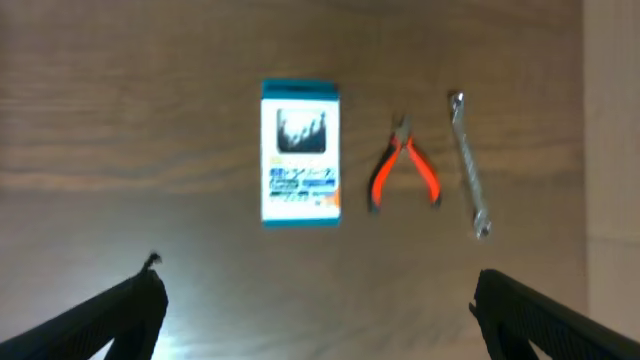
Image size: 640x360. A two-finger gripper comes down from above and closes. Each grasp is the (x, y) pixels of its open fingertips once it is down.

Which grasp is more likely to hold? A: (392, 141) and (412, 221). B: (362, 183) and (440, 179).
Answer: B

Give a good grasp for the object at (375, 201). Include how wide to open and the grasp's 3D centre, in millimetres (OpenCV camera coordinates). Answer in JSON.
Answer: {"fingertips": [[361, 185], [434, 164]], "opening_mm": 88, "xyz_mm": [89, -4, 352]}

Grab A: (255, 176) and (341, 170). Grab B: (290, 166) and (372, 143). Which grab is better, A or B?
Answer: A

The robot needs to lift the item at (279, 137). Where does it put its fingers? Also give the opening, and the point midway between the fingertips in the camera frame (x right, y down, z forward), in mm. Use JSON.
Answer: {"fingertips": [[254, 159], [342, 159]], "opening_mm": 90, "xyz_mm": [-18, -19, 330]}

